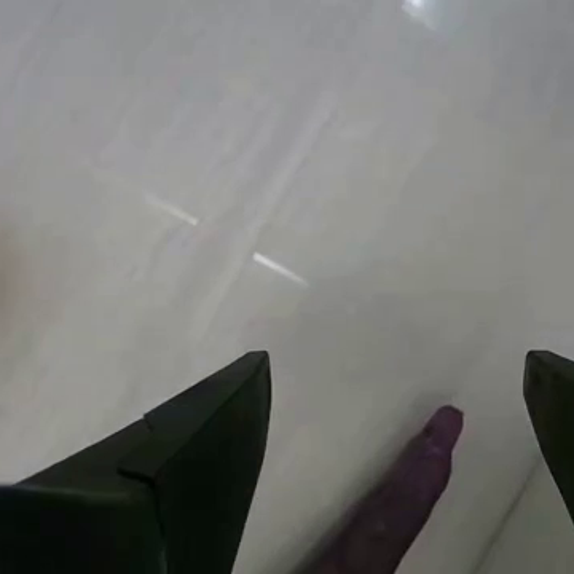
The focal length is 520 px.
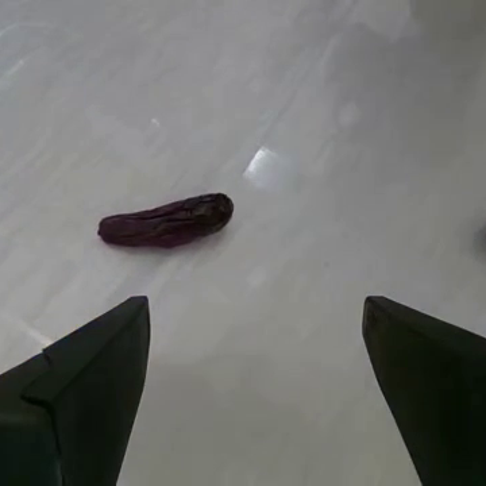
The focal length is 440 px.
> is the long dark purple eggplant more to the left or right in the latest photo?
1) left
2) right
1
